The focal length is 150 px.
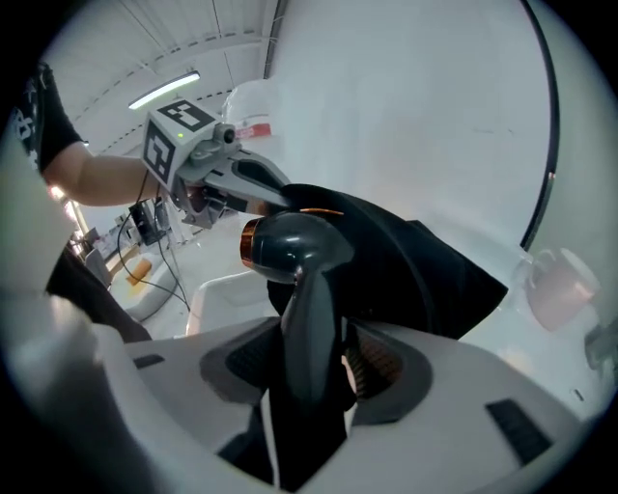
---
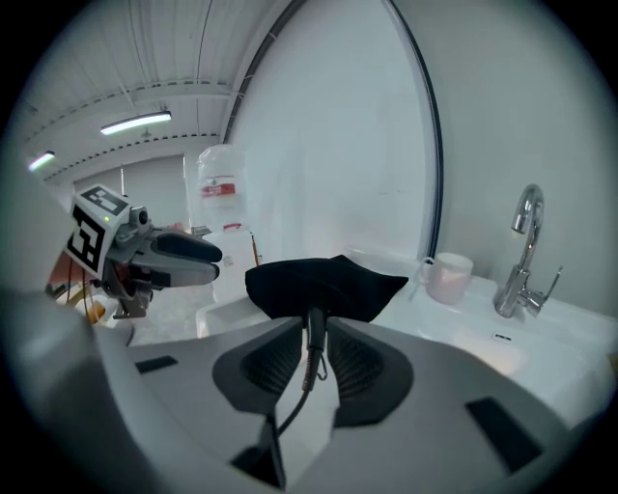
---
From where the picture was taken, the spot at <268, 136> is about 37.1 inches away.
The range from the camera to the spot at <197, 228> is 113.1 inches.
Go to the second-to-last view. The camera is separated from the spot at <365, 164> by 19.2 inches.
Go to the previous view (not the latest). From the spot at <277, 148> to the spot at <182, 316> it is 72.2 inches.
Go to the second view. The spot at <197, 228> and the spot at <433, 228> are 154.1 inches apart.
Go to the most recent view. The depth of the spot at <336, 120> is 18.5 inches.
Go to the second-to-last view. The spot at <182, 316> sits 46.7 inches from the camera.
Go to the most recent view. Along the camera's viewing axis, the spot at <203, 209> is 27.0 inches out.
